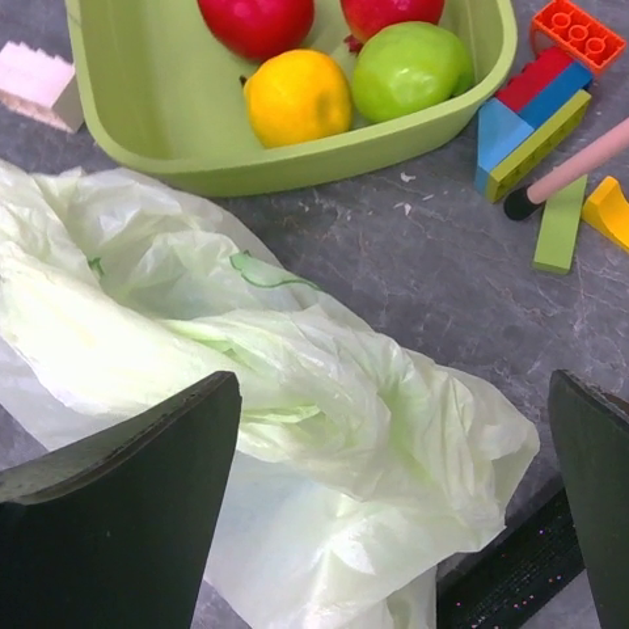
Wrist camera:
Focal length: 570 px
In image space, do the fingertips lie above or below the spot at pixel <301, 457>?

Above.

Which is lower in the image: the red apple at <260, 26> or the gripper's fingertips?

The gripper's fingertips.

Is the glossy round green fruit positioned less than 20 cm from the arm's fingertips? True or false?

False.

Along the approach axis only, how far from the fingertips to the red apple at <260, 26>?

32.1 cm.

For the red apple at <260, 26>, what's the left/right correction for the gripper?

9.5 cm left.

